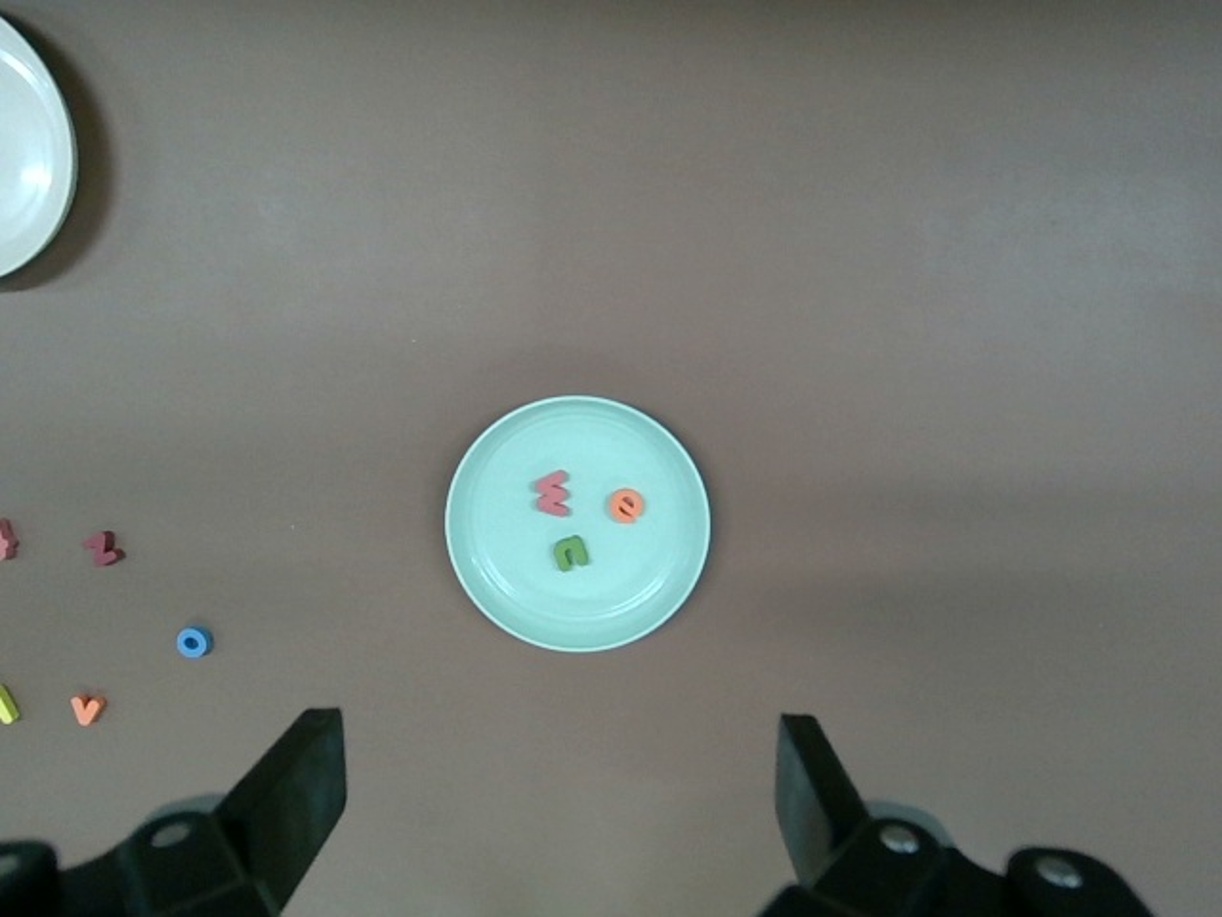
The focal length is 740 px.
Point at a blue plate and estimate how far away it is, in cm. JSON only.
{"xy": [579, 501], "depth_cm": 57.5}
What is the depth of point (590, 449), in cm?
56.6
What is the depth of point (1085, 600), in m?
0.583
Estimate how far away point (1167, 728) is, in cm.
59.9
